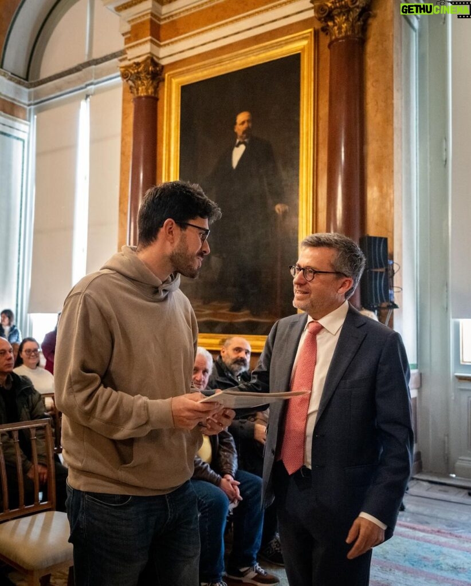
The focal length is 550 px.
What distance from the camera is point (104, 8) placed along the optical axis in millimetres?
8555

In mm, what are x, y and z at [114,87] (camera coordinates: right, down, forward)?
(-1816, -3087, 8312)

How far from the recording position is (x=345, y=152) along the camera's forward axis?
5.27 meters

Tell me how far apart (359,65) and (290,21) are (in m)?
1.07

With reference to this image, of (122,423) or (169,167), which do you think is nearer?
(122,423)

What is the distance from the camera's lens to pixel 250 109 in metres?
6.15

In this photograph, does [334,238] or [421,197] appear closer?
[334,238]

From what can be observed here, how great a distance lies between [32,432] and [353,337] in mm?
1872

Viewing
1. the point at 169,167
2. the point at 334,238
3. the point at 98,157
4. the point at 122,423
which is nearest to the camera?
the point at 122,423

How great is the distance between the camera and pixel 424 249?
5.74m

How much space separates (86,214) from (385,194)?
506 centimetres

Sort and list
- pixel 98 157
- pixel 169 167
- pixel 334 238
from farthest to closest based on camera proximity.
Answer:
pixel 98 157 → pixel 169 167 → pixel 334 238

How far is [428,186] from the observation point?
573 centimetres

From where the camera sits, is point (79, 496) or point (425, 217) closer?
point (79, 496)

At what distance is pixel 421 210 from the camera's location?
5738 mm

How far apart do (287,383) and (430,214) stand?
4308 mm

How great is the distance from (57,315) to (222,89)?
437 centimetres

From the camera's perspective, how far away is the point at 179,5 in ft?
22.2

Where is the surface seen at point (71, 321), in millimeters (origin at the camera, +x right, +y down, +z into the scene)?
(-452, 80, 1531)

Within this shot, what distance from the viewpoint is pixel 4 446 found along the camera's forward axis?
10.6ft

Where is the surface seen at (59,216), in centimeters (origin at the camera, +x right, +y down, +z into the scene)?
(-282, -124, 891)

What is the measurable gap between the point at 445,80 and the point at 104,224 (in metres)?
4.91

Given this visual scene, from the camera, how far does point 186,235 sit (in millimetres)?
1684
